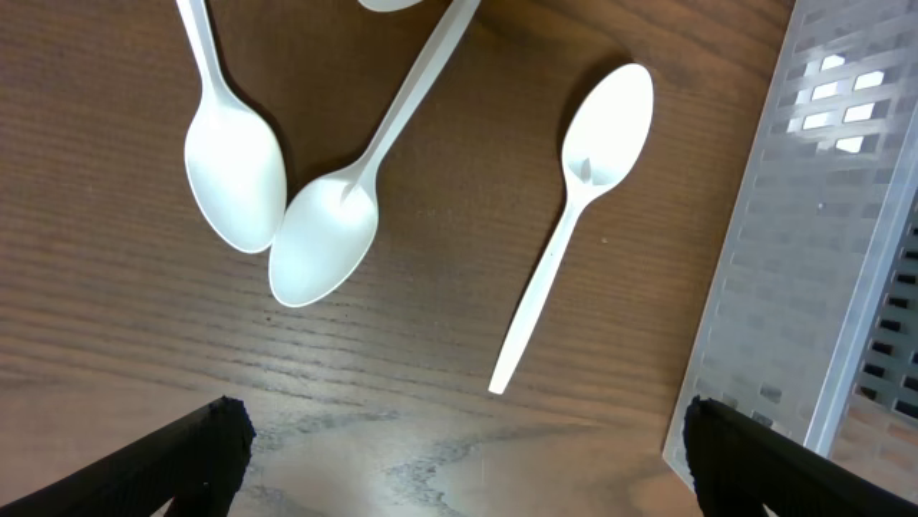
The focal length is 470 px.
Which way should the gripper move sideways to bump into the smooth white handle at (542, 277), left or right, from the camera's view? right
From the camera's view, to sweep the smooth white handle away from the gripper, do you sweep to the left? no
